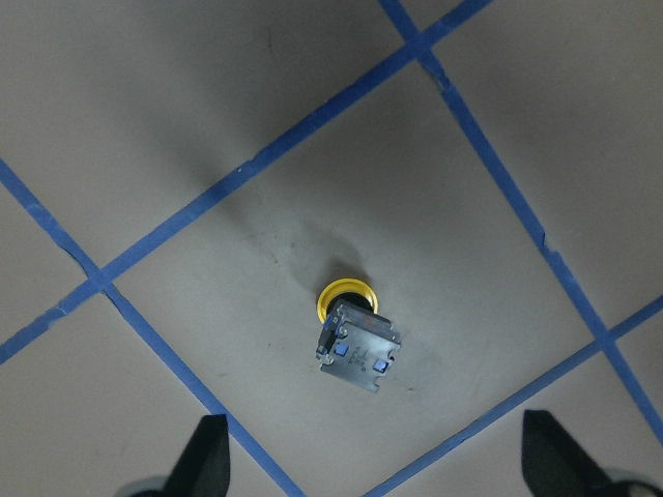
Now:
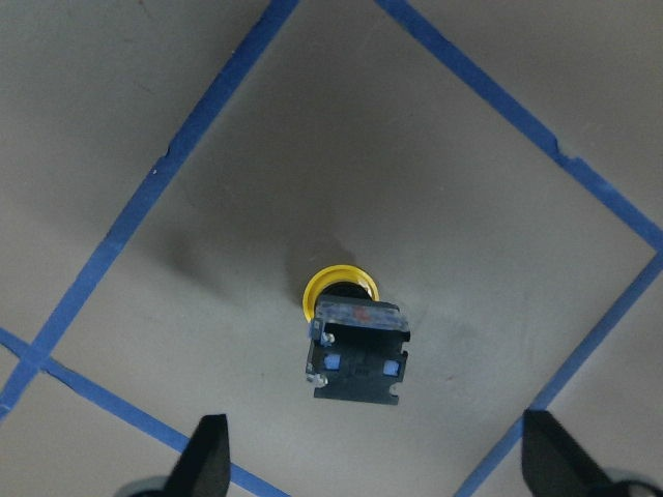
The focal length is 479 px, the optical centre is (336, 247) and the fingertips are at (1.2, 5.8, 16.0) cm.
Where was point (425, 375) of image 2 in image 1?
[392, 381]
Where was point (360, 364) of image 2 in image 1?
[360, 356]
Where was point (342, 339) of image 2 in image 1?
[352, 335]
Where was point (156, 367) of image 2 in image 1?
[191, 315]
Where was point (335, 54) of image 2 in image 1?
[400, 124]
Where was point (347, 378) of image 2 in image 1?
[347, 363]
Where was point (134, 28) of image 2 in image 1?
[258, 63]
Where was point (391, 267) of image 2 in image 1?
[392, 292]
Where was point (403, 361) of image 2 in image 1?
[389, 363]
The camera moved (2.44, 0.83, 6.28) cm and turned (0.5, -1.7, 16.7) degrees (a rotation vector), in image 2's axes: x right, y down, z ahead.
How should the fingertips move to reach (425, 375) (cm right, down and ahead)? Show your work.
In image 1: (392, 381)
Lens distortion: small
Corrected for the turn = (392, 381) rotated by (-0.5, 1.7, -16.7) degrees = (444, 362)
Parallax in x = 444 - 425 = 19 px
Pixels from centre = 444 - 336 = 108 px
Depth = (focal length · move right - pixels from centre · move ahead) / parallax = (479 · 2.44 - 108 · 6.28) / 19 = (1168.76 - 678.24) / 19 = 490.52 / 19 = 25.8 cm
Right of the camera = (x - centre x) · depth / focal length = (425 - 336) · 25.8 / 479 = 4.8 cm
Down from the camera = (y - centre y) · depth / focal length = (375 - 247) · 25.8 / 479 = 6.9 cm
From the fingertips = (right, down, depth) - fingertips = (4.8, 6.9, 25.8) - (1.2, 5.8, 16.0) = (3.6, 1.1, 9.8) cm
Would the fingertips close on that exact spot? no
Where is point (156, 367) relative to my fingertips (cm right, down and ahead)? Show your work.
In image 1: (191, 315)
Lens distortion: small
Corrected for the turn = (191, 315) rotated by (-0.5, 1.7, -16.7) degrees = (232, 355)
Parallax in x = 232 - 156 = 76 px
Pixels from centre = 232 - 336 = -104 px
Depth = (focal length · move right - pixels from centre · move ahead) / parallax = (479 · 2.44 - (-104) · 6.28) / 76 = (1168.76 - (-653.12)) / 76 = 1821.88 / 76 = 24.0 cm
Right of the camera = (x - centre x) · depth / focal length = (156 - 336) · 24.0 / 479 = -9.0 cm
Down from the camera = (y - centre y) · depth / focal length = (367 - 247) · 24.0 / 479 = 6.0 cm
From the fingertips = (right, down, depth) - fingertips = (-9.0, 6.0, 24.0) - (1.2, 5.8, 16.0) = (-10.2, 0.2, 8.0) cm
Would the fingertips close on that exact spot? no
